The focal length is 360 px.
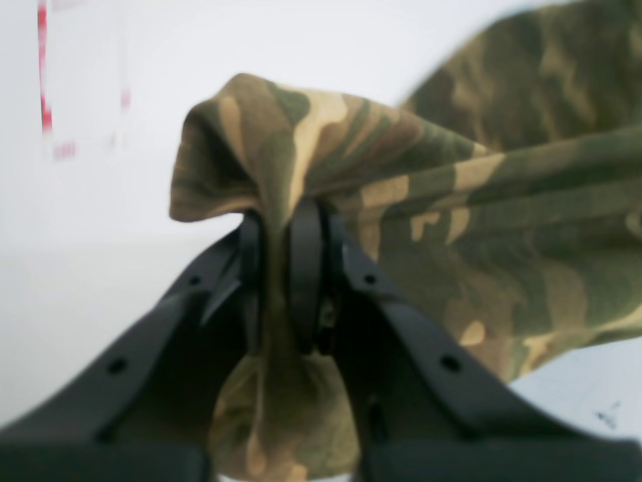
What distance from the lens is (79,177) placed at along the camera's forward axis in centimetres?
28.8

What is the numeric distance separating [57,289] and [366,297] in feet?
0.96

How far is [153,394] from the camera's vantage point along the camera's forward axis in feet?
0.19

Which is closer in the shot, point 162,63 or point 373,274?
point 373,274

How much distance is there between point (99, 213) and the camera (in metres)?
0.28

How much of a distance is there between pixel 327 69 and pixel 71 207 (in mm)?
240

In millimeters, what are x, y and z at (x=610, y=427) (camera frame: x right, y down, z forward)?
(181, 118, 242)

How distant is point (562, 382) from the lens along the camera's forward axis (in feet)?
0.81

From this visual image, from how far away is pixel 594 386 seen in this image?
0.806ft

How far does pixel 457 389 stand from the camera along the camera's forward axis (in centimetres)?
5.9

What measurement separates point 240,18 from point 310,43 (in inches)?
2.73

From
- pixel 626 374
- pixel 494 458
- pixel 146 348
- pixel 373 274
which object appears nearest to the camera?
pixel 494 458

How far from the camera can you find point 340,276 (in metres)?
0.09

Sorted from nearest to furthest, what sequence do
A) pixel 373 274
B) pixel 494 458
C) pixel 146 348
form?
pixel 494 458 < pixel 146 348 < pixel 373 274

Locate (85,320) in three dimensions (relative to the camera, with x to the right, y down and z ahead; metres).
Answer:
(-0.183, 0.062, 0.265)

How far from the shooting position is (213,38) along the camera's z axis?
1.025 feet

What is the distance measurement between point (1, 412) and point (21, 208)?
163 millimetres

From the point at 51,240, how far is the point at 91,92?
137mm

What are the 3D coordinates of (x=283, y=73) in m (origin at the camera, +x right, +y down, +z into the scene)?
(-0.032, -0.140, 0.302)

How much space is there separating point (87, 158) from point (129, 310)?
0.447 ft

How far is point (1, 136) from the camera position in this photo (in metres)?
0.30

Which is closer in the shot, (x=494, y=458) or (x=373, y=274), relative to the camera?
(x=494, y=458)

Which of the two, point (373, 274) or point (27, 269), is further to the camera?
point (27, 269)
